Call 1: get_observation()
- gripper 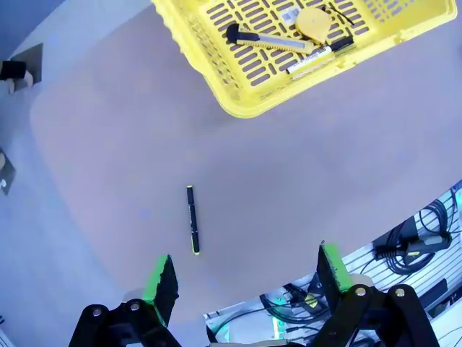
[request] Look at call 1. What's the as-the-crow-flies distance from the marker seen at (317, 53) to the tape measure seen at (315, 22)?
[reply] 2.2 inches
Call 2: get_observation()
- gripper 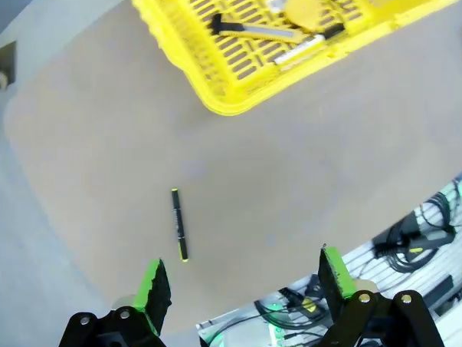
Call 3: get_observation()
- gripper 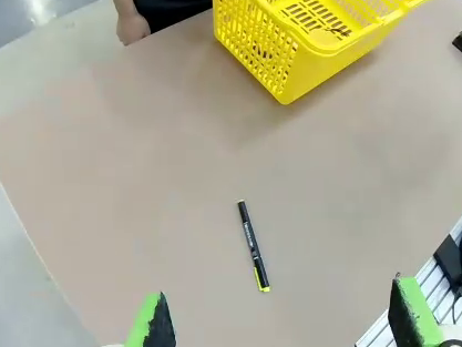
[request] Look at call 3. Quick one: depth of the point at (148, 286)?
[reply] 20.0 inches
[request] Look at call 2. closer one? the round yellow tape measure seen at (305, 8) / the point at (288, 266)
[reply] The round yellow tape measure seen at (305, 8)
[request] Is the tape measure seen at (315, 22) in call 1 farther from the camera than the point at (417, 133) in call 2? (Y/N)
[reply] N
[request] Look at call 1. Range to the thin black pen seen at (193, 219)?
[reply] 18.2 inches
